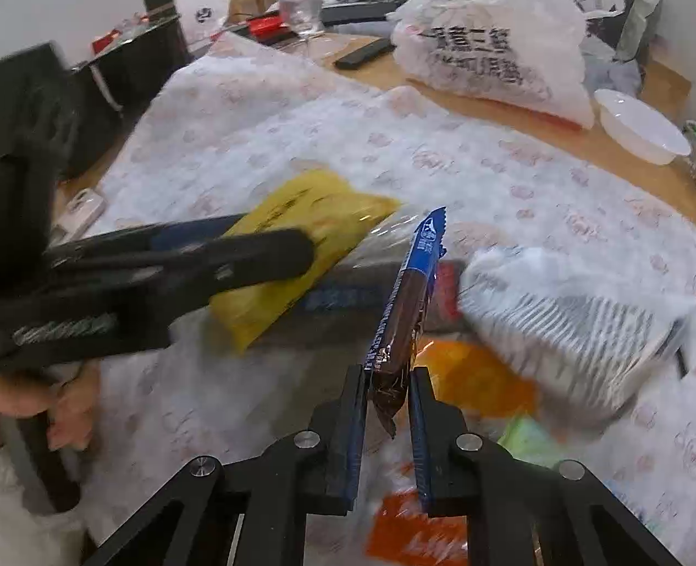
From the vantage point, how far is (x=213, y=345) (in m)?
0.184

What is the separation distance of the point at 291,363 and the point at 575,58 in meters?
0.406

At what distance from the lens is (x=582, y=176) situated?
0.238 meters

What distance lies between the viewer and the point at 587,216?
213 millimetres

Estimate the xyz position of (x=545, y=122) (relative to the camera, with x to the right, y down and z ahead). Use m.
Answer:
(0.209, -0.177, 0.292)

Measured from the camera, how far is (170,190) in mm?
278

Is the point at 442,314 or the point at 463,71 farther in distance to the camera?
the point at 463,71

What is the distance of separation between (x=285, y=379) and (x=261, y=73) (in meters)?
0.336

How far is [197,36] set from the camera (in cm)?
111.5

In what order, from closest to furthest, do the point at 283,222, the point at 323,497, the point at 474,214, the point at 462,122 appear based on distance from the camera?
the point at 323,497
the point at 283,222
the point at 474,214
the point at 462,122

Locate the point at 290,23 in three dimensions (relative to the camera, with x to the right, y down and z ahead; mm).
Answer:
(-92, -367, 373)

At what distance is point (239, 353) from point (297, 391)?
1.62 inches

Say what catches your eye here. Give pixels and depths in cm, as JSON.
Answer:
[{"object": "packet", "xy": [330, 226], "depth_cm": 14.0}, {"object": "green wrapper", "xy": [526, 439], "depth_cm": 10.9}, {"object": "long blue-and-brown snack bar", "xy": [406, 302], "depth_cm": 13.4}, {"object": "white printed bag", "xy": [570, 324], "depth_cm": 11.3}, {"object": "white bowl", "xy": [642, 126], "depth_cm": 26.4}]

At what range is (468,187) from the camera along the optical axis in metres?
0.238

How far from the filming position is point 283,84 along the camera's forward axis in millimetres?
341

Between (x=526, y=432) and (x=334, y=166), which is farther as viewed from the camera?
(x=334, y=166)

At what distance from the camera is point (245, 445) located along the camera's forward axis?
0.495 feet

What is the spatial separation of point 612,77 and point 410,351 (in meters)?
1.174
